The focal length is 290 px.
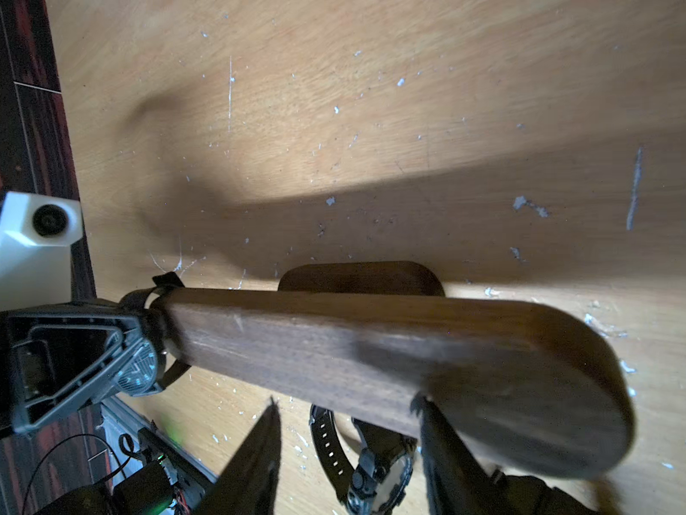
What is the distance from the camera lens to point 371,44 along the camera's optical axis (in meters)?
0.17

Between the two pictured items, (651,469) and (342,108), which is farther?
(342,108)

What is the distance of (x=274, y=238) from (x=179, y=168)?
16.0cm

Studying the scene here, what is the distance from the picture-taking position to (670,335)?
0.396 ft

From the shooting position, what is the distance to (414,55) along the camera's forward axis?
161mm

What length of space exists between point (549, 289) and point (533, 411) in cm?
8.4

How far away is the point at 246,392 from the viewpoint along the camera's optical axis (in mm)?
303

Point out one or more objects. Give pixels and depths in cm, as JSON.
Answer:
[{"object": "watch", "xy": [366, 474], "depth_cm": 16.6}]

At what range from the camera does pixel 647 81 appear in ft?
0.37

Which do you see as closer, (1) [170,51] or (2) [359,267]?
(2) [359,267]

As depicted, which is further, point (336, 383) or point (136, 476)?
point (136, 476)

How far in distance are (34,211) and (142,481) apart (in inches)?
15.04

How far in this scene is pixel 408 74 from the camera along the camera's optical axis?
0.16 metres

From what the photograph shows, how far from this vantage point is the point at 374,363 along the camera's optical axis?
104mm

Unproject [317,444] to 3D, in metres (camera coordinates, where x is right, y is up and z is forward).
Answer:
(-0.019, -0.134, 0.223)

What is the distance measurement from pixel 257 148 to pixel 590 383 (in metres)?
0.24

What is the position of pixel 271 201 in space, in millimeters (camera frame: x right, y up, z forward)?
(-60, 44, 241)

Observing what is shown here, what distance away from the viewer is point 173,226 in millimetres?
338
